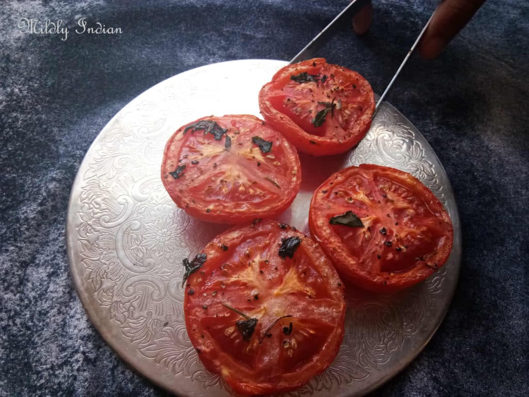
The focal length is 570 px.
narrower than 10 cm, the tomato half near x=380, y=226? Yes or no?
Yes.
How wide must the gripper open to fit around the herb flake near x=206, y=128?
Around 0.7 cm.
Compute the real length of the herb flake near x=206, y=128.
Around 1.8 cm.
